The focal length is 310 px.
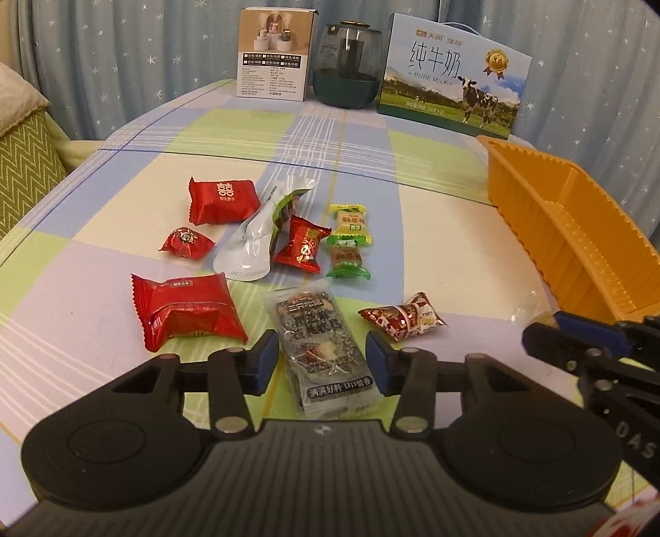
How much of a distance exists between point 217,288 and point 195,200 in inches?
3.80

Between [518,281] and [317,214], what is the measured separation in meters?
0.20

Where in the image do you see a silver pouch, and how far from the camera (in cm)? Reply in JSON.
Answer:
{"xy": [256, 244], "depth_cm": 21.5}

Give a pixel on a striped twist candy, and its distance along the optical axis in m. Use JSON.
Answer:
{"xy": [402, 320], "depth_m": 0.182}

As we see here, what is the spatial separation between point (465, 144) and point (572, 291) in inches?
14.40

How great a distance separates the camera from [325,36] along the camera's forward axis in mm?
444

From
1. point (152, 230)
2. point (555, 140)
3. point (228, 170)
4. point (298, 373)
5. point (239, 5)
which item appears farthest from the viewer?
point (555, 140)

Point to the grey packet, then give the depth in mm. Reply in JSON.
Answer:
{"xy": [324, 351], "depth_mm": 157}

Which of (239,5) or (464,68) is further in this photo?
(239,5)

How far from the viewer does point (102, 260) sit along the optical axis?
8.18 inches

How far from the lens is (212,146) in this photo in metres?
0.36

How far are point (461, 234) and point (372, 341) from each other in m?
0.20

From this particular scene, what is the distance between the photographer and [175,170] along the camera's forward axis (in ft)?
1.03

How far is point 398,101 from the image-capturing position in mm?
506

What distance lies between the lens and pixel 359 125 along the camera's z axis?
0.46 m

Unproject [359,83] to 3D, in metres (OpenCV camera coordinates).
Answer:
(0.066, -0.321, 0.487)

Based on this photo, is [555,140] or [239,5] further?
[555,140]

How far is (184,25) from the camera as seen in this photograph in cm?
60.2

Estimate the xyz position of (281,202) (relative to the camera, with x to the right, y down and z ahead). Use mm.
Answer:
(-32, -46, 235)

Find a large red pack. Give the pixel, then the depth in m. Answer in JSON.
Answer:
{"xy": [186, 314], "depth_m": 0.155}

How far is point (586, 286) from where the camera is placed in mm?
176
